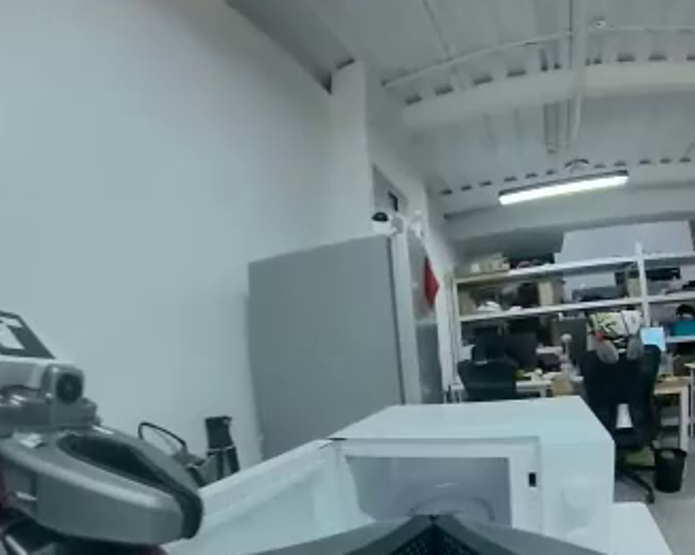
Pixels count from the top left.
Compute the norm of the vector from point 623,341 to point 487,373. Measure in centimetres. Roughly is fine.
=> 99 centimetres
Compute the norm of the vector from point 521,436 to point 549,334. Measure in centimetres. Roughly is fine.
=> 327 centimetres
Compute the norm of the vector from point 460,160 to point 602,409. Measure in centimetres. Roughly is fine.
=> 256 centimetres
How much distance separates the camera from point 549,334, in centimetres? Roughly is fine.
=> 298 centimetres
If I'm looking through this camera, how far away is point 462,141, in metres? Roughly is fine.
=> 2.74 metres
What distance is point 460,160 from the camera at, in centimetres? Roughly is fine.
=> 304 centimetres
